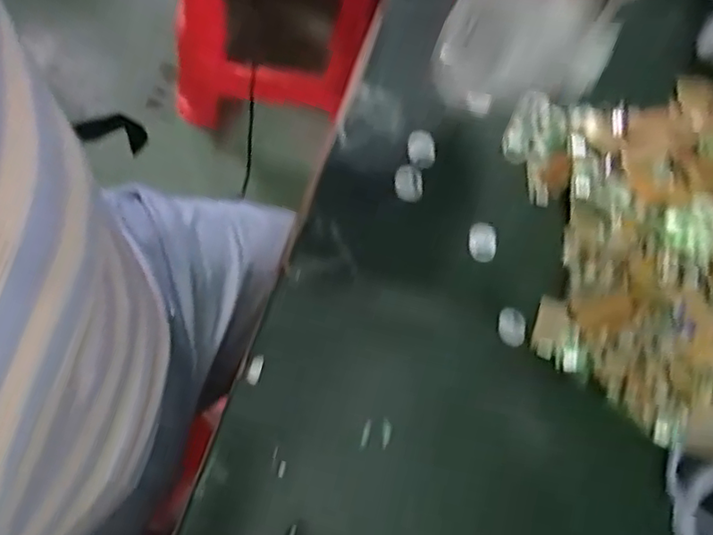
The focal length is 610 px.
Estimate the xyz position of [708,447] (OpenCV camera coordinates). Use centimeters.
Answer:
(19.8, 10.3, 35.4)

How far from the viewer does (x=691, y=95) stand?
45.4 cm

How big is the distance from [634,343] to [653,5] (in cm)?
30.7

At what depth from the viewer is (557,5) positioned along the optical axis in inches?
12.44

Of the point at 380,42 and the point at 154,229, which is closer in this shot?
the point at 380,42

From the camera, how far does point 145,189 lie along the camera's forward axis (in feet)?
1.802

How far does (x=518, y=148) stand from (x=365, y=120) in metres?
0.102

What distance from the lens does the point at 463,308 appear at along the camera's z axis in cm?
36.7

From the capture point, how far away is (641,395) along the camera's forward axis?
0.356m

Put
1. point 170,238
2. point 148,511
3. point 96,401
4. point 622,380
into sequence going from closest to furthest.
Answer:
point 96,401
point 622,380
point 148,511
point 170,238

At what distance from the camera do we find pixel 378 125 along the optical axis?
1.284 feet

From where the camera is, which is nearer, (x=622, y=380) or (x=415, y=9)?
(x=622, y=380)

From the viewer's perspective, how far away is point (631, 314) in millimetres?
374

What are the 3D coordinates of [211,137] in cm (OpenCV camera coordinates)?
(-30.1, -26.0, 125.4)

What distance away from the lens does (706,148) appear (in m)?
0.426

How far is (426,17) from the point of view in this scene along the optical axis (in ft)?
1.475

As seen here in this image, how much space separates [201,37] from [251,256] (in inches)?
26.99

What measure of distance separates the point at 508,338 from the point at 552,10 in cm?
16.9

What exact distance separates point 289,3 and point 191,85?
0.274m

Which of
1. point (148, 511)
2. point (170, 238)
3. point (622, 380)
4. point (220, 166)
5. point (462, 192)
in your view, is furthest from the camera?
point (220, 166)

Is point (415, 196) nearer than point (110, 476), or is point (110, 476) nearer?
point (110, 476)

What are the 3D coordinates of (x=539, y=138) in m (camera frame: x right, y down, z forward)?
(0.116, -0.081, 0.417)

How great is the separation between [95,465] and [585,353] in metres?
0.291
